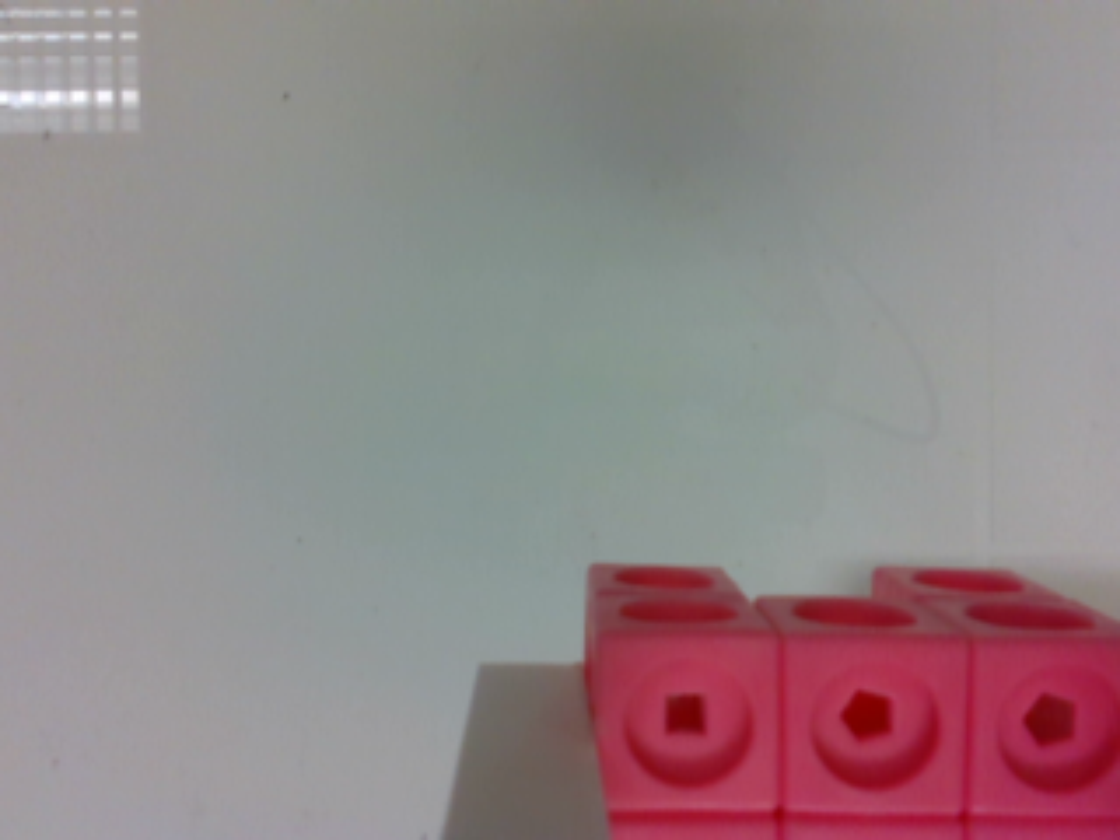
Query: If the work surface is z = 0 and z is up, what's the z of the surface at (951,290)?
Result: It's 0.0 cm up.
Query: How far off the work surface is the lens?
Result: It's 25.9 cm up.
